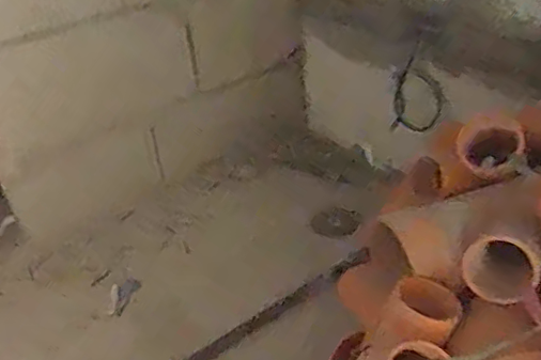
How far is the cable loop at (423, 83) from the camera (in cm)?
106.1
